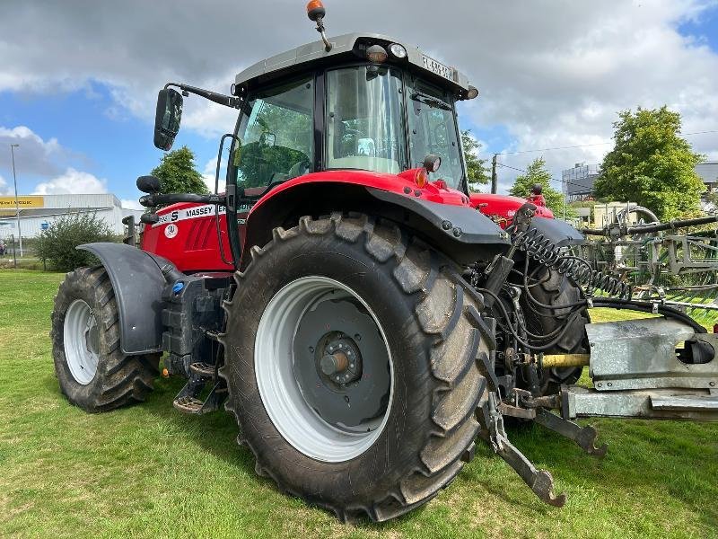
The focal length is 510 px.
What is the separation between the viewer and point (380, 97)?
317 centimetres

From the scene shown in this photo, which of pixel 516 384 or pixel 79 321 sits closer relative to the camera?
pixel 516 384

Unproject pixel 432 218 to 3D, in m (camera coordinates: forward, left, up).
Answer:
(2.43, -0.35, 0.24)

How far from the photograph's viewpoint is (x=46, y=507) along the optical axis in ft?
9.40

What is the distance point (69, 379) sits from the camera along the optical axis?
4.68 meters

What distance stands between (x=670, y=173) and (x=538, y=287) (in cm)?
2568

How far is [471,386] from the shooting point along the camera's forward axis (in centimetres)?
242

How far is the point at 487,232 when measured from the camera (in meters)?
2.59

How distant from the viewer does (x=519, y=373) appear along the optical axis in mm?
3689

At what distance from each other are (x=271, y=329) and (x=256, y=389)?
14.5 inches

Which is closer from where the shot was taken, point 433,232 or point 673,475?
point 433,232

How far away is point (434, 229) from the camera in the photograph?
255 centimetres

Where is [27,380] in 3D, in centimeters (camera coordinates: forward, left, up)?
(544, 351, -117)

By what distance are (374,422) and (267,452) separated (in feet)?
2.15

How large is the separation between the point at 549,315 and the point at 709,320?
3.77 meters

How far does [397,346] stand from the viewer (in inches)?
97.3

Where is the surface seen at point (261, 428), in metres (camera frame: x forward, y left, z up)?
(3.03, 0.57, -0.93)

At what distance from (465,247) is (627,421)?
8.78ft

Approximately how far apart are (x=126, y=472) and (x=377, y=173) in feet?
8.03

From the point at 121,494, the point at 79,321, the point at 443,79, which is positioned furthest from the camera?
the point at 79,321

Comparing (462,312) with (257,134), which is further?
(257,134)

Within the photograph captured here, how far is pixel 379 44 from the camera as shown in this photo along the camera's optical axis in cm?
310

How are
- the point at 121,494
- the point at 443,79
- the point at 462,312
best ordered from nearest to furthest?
the point at 462,312 < the point at 121,494 < the point at 443,79
